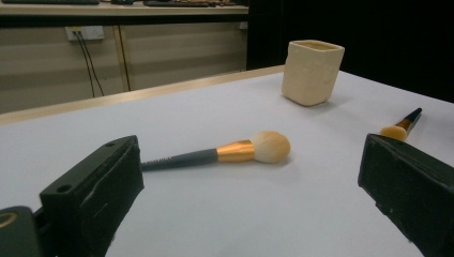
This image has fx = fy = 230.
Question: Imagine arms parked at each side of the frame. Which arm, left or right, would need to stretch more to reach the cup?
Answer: Left

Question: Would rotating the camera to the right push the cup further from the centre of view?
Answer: No

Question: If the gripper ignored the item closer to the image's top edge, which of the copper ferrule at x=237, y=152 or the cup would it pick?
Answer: The copper ferrule

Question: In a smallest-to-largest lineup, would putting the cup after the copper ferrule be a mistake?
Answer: No

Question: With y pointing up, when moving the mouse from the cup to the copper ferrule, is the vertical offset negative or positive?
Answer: Negative

